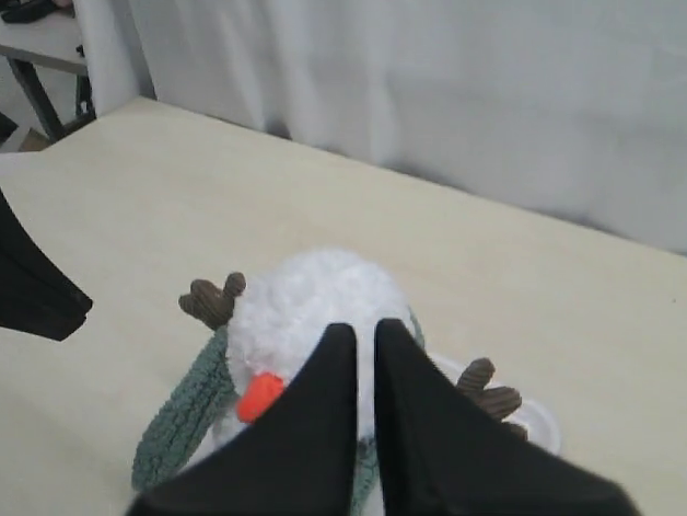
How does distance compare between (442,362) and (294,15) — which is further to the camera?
(294,15)

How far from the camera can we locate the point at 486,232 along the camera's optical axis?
1.891ft

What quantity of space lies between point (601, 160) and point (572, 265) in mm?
106

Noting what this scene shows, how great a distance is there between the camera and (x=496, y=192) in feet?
1.998

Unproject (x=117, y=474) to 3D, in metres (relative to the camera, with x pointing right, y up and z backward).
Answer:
(-0.166, -0.159, -0.409)

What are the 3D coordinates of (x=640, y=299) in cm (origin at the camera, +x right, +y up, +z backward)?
(27.4, -3.8, -50.4)

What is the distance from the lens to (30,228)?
620 mm

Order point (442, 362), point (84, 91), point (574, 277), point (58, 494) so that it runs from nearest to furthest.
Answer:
point (58, 494) → point (442, 362) → point (574, 277) → point (84, 91)

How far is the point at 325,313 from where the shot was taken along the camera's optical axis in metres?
0.282

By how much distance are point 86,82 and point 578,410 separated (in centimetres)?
124.5

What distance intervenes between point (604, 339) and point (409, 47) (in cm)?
33.7

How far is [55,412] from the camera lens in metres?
0.449

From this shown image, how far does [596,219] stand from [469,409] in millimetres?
549

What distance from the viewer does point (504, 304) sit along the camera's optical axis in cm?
50.7

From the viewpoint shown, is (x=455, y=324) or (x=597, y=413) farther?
(x=455, y=324)

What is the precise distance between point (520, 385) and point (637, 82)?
10.92 inches

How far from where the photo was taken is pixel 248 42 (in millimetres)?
644

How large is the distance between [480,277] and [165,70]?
0.533 meters

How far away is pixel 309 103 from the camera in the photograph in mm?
672

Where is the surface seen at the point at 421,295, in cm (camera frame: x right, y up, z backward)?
(7.5, -3.6, -51.9)

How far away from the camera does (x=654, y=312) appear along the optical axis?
0.493 metres

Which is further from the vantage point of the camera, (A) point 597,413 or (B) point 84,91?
(B) point 84,91

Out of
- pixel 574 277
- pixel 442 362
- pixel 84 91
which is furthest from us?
pixel 84 91
